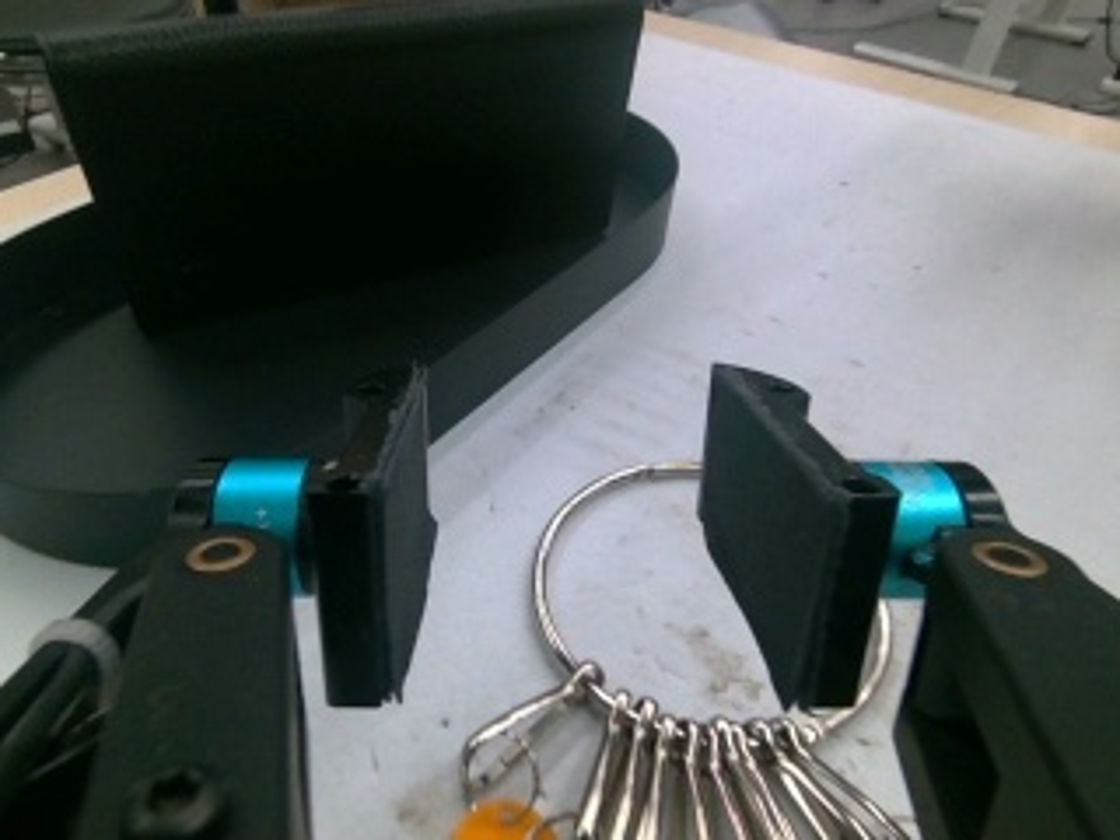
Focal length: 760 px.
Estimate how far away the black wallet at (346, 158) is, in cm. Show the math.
Real size: about 18.4 cm
Opposite edges: (89, 184), (621, 131)
Apparent size = sqrt((621 - 89)^2 + (184 - 131)^2) = 535 px
Depth = focal length * real size / apparent size = 760 * 18.4 / 535 = 26.1 cm
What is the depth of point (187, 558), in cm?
7.2
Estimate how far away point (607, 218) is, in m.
0.317
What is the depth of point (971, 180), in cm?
37.4
